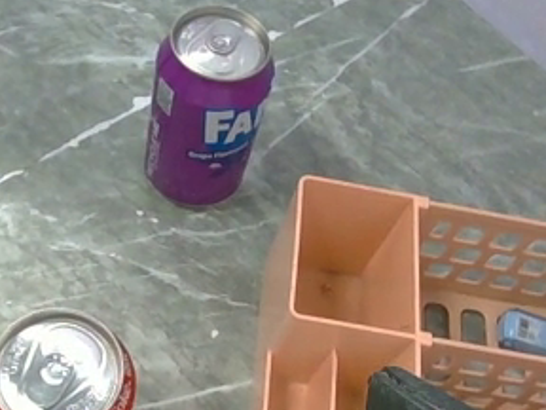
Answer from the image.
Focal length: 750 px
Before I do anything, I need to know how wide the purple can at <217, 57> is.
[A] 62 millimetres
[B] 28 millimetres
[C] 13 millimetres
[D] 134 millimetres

[A] 62 millimetres

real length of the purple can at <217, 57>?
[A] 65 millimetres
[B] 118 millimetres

[B] 118 millimetres

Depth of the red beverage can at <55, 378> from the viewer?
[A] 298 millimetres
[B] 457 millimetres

[A] 298 millimetres

